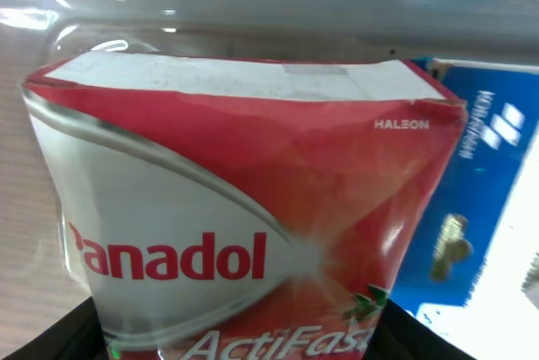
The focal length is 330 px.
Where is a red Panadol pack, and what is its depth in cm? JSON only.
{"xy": [246, 172], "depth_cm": 5.3}
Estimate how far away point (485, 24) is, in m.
0.103
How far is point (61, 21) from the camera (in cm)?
11.3
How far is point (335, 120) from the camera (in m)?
0.053
